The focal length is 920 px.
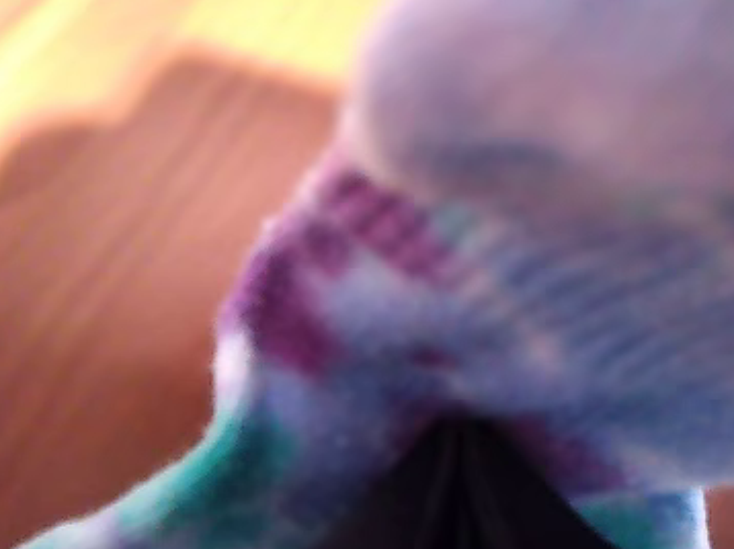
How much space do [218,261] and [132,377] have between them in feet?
0.066

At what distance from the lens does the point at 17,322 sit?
0.123 m

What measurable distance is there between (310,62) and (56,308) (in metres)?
0.055

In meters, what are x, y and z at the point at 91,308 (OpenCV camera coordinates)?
(-0.037, 0.004, 0.127)

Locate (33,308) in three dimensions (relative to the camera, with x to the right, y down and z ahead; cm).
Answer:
(-4.3, 0.4, 12.4)

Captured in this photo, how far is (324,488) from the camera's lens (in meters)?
0.119

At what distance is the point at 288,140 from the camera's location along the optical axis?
14.4 cm

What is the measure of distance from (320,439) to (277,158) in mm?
46

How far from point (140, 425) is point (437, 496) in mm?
43

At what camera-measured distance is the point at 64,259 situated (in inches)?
5.01

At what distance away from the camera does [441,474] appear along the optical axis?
11.2cm

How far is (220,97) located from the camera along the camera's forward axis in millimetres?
141

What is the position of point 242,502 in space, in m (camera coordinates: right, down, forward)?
(-0.015, 0.029, 0.118)

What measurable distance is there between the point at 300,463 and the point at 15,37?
0.071 m

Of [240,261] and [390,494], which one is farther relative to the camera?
[240,261]

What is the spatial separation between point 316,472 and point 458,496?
0.060 ft

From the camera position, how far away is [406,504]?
104mm

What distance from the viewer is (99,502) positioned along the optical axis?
0.122 m

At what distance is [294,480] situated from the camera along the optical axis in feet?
0.390
